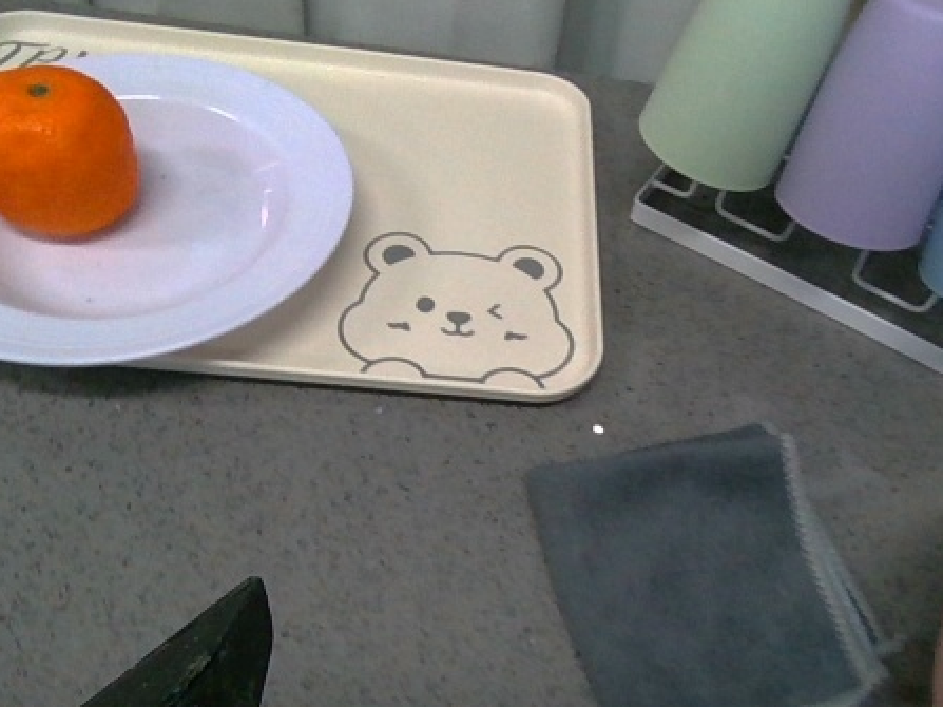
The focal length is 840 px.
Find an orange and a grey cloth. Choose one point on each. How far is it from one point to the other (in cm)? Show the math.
Orange: pixel (49, 142), depth ≈ 37.1 cm
Grey cloth: pixel (714, 610), depth ≈ 33.6 cm
Difference across the image ≈ 35.1 cm
Depth difference = 37.1 − 33.6 = 3.5 cm
Total distance = √(difference across the image² + depth difference²) = √(35.1² + 3.5²) = 35.3 cm
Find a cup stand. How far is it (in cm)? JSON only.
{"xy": [874, 294], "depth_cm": 46.4}
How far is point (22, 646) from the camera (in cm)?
30.1
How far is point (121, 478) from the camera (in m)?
0.346
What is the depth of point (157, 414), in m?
0.368
